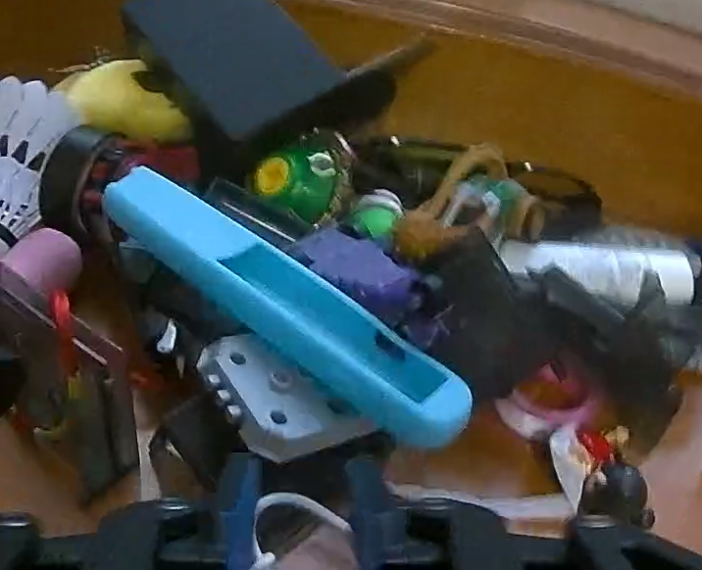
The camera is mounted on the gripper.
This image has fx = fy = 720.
Input: The black box at (x=242, y=61) to the white shuttlecock at (x=7, y=164), how far? Use mm.
Output: 107
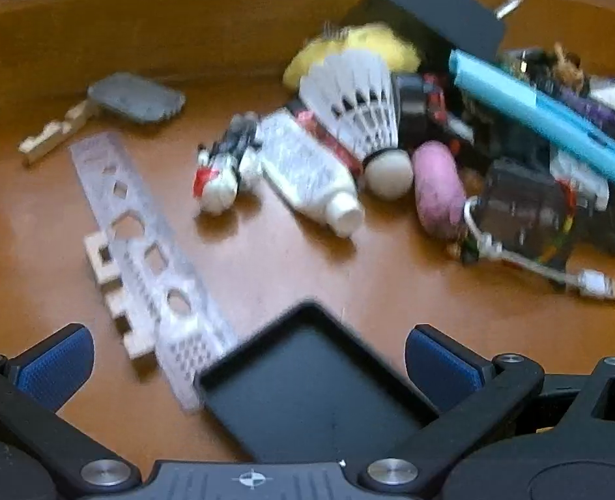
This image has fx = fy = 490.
Input: The white tube at (x=310, y=173) to the white shuttlecock at (x=356, y=101), how far? Use mm.
Output: 53
